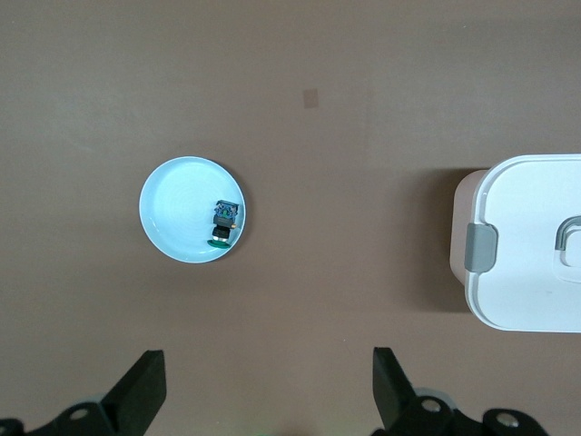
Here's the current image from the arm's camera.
d_depth(pixel <189, 419>, pixel <485, 111>): 0.124 meters
pixel <189, 419> to the table @ <267, 367> dist: 0.197 meters
Distance (pixel <509, 55>, pixel <117, 25>): 0.634 meters
